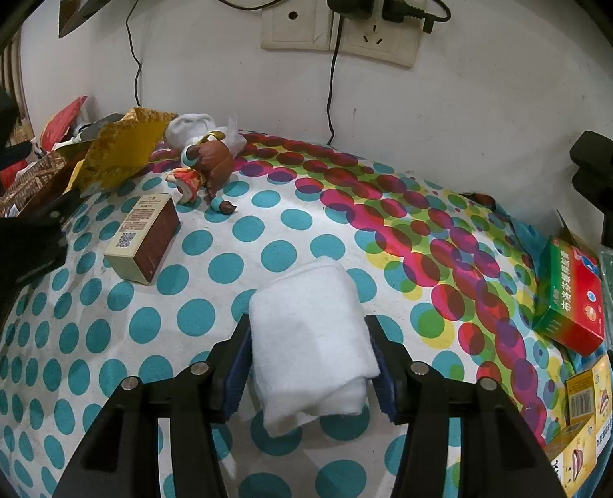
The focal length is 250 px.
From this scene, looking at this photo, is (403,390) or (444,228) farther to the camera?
(444,228)

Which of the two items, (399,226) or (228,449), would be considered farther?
(399,226)

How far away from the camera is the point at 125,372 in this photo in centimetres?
9.9

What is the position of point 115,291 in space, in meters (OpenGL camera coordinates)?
(-0.135, -0.028, -0.134)

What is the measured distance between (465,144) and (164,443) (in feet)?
1.11

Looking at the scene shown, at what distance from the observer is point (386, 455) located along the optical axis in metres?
0.08

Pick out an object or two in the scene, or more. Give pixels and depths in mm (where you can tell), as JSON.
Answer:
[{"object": "dotted tablecloth", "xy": [229, 263], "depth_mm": 156}, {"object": "black clamp stand", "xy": [601, 179]}, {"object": "folded white cloth", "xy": [313, 339], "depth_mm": 82}]

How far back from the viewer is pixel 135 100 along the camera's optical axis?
34.4cm

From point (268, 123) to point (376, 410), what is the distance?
321 millimetres

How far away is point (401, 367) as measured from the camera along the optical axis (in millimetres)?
74

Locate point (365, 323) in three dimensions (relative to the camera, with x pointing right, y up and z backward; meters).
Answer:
(0.024, -0.030, -0.094)

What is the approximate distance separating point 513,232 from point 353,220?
0.629 feet

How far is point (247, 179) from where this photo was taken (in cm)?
22.2

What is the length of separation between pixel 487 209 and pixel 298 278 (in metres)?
0.25

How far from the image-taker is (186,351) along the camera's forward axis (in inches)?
4.51

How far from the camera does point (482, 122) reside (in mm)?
177

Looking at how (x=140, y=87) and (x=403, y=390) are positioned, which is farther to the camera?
(x=140, y=87)

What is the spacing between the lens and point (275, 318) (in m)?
0.09
